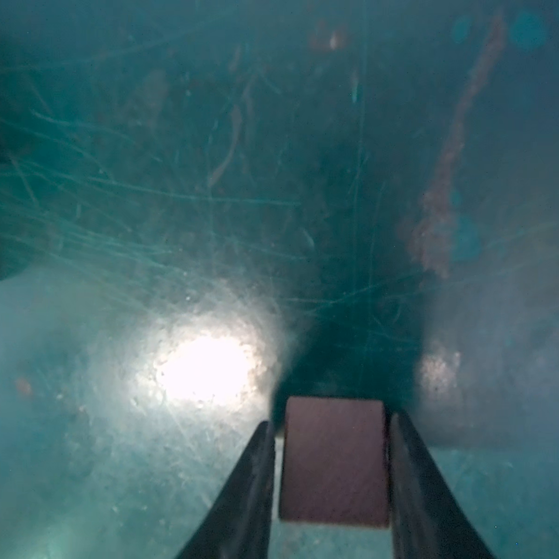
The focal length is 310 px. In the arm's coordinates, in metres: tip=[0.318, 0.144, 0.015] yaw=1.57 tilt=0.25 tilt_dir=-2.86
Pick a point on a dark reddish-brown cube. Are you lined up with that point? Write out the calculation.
Dark reddish-brown cube: at (334, 465)
Spot straight below the gripper: (312, 435)
Error right in the image: about 0.007 m
Error up in the image: about 0.000 m
Image right, in the arm's axes = (cos(yaw), sin(yaw)) = (cos(1.57), sin(1.57)) = (0.001, 1.000)
Image up, in the arm's axes = (-sin(yaw), cos(yaw)) = (-1.000, 0.001)
Move = error right * image right + error up * image up = 0.007 * (0.001, 1.000) + 0.000 * (-1.000, 0.001) = (0.000, 0.007) m
Target = tip + move = (0.318, 0.144) + (0.000, 0.007) = (0.318, 0.151) m
Length of the move = sqrt(0.000^2 + 0.007^2) = 0.007 m
Lined up (within 0.02 m)? 0.007 < 0.02, so yes
